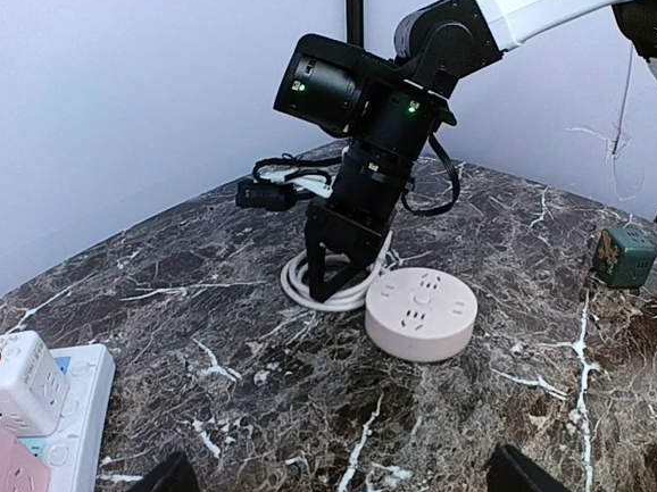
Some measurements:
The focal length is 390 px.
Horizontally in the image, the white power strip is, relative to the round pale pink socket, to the left.
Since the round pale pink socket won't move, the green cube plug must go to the left in the image to meet it.
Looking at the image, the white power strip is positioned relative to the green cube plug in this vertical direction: down.
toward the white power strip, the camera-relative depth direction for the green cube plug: closer
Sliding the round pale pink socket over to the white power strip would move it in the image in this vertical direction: down.
